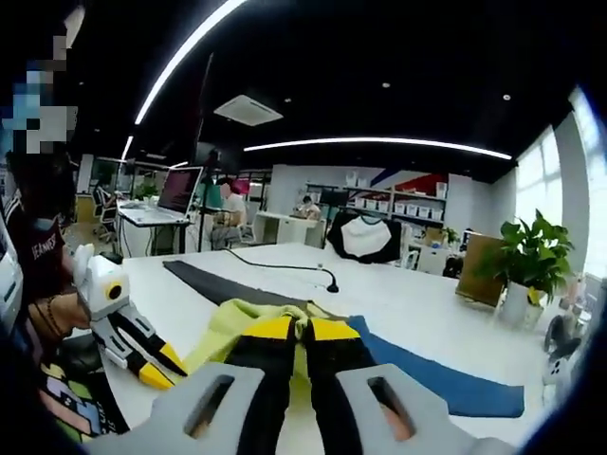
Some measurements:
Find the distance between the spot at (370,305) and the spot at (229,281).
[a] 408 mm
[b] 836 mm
[a]
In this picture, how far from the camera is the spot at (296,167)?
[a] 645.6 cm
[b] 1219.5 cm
[a]
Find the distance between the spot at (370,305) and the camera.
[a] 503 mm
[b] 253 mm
[a]
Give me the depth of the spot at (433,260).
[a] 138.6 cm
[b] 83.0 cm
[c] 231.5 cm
[c]
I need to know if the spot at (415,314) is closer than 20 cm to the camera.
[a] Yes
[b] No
[b]
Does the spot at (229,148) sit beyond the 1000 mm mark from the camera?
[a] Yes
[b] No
[a]
